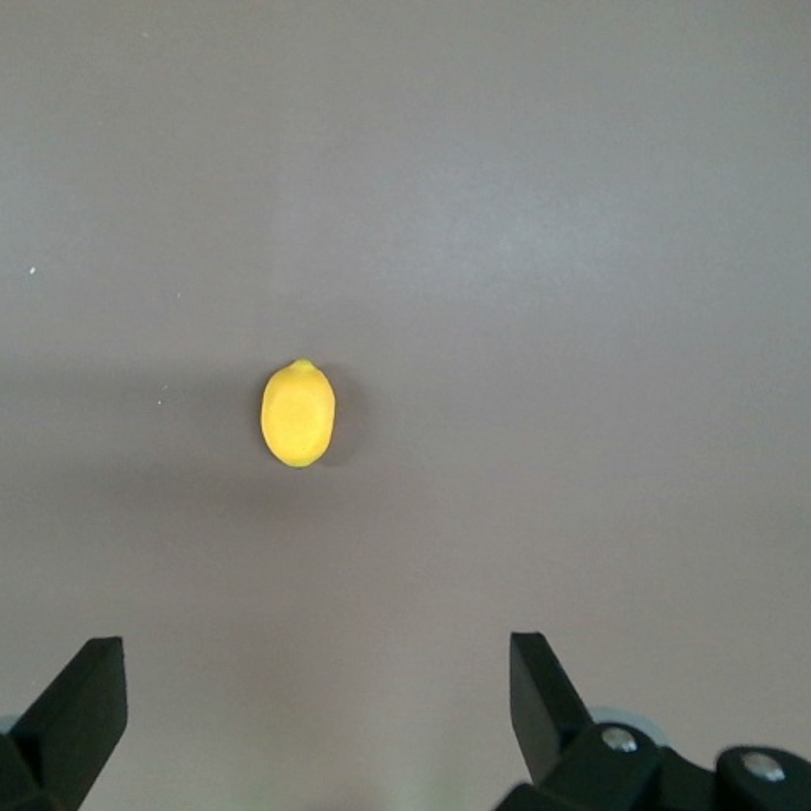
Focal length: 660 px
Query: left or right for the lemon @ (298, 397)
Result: left
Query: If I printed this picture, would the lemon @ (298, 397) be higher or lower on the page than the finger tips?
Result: Higher.
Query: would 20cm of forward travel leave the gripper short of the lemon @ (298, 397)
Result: Yes.
